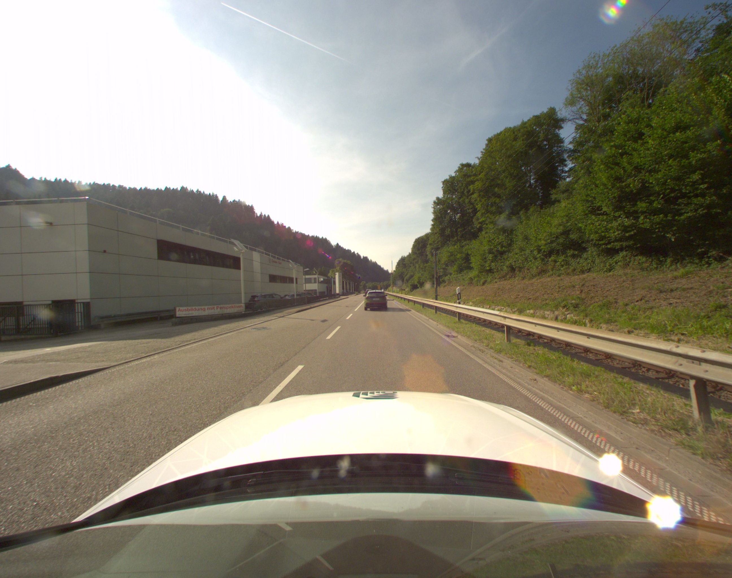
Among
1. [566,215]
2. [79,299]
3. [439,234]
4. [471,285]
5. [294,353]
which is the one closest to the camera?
[294,353]

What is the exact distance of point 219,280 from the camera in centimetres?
2721

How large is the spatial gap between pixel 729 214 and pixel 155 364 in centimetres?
2011

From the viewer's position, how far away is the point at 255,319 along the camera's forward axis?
561 inches

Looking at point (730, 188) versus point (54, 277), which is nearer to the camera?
point (730, 188)

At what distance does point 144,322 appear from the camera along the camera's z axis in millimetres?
18582

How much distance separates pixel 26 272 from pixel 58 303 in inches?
92.3

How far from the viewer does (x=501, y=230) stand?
3202 centimetres

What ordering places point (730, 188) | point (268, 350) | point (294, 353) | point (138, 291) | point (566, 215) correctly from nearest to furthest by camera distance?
point (294, 353)
point (268, 350)
point (730, 188)
point (138, 291)
point (566, 215)

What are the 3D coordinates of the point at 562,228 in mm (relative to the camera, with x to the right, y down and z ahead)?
(14104, -4282, 20223)

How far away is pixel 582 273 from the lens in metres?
18.8

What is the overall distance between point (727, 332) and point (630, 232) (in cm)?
702

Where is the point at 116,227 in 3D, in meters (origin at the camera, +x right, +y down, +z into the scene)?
(-15.75, -3.67, 16.93)

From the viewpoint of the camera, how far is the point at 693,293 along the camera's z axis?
10465mm

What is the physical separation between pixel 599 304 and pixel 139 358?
58.3 feet

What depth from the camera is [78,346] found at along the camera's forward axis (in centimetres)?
809

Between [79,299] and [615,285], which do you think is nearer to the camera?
[615,285]

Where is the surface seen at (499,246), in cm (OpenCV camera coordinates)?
(1548, -490, 3299)

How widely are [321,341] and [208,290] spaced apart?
22.1 meters

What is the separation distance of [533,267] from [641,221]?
12.9 meters

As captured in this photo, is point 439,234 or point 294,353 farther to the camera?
point 439,234

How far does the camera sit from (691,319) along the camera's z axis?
9368 millimetres

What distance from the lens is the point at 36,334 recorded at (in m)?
13.5
